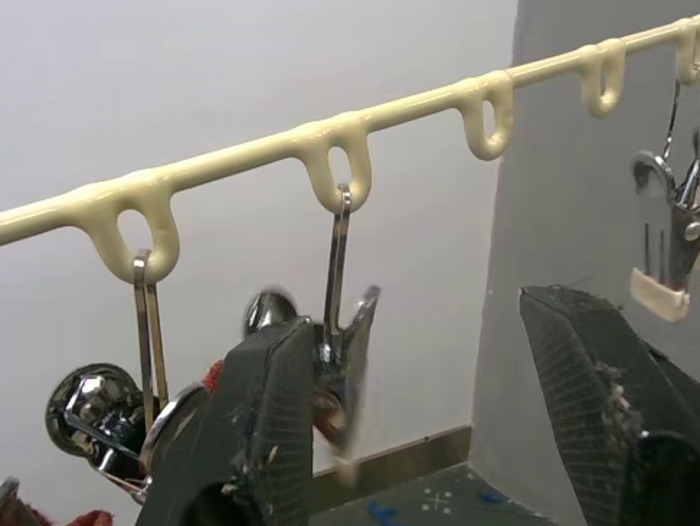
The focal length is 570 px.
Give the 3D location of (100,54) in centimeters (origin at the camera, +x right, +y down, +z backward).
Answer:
(-29.8, -24.9, -70.2)

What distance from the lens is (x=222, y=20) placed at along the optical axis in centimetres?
74.0

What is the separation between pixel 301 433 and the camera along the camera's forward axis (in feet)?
0.28

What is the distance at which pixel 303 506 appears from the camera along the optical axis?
81mm

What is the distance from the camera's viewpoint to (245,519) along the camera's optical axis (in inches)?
2.58

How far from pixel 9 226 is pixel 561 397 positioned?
10.0 centimetres

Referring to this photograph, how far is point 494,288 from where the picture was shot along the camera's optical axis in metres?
1.02

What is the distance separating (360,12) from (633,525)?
2.698ft

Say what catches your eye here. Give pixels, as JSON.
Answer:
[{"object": "hanging clip", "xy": [340, 343]}]

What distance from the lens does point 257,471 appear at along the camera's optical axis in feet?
0.22

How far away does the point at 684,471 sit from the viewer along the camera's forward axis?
6.2cm

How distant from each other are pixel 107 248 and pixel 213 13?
2.301ft

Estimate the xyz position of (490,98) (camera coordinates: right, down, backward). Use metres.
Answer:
(0.034, -0.040, -0.139)

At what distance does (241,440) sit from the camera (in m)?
0.07
